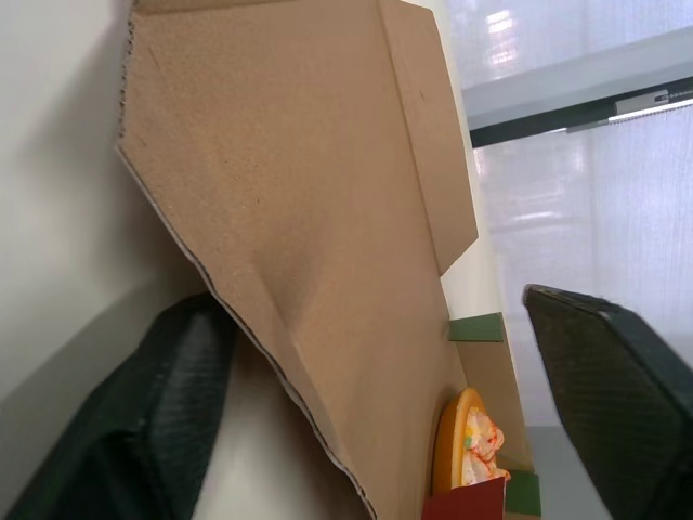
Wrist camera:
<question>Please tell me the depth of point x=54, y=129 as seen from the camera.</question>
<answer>It's 6.8 cm away.</answer>
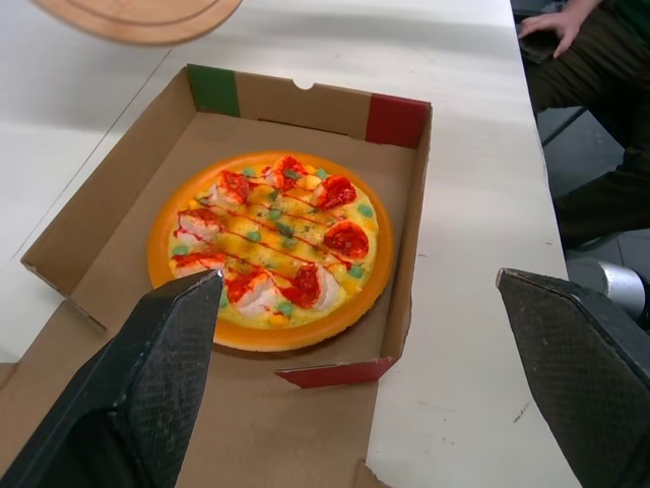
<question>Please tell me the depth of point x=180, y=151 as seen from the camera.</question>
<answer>It's 34.4 cm away.</answer>
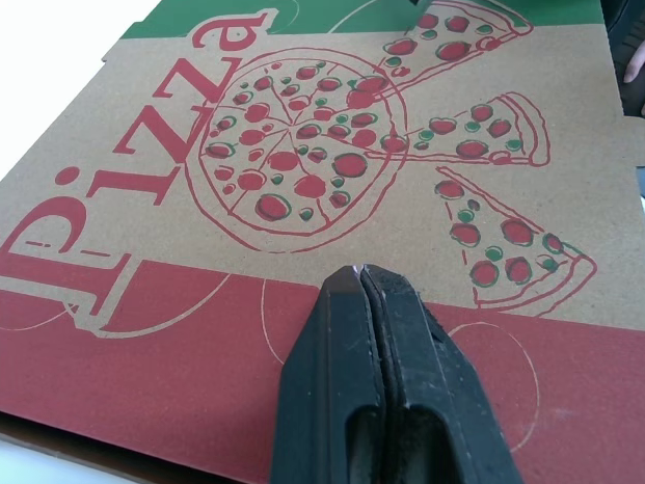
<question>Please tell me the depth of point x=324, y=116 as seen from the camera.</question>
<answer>It's 14.4 cm away.</answer>
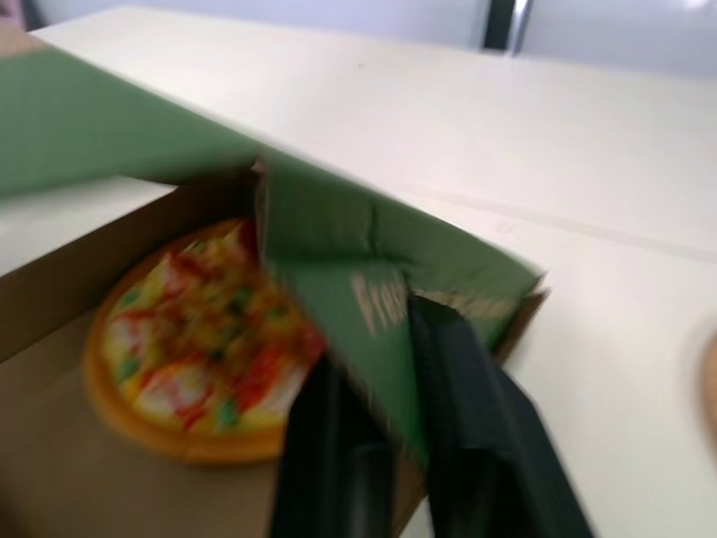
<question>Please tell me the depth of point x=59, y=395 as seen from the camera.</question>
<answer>It's 22.8 cm away.</answer>
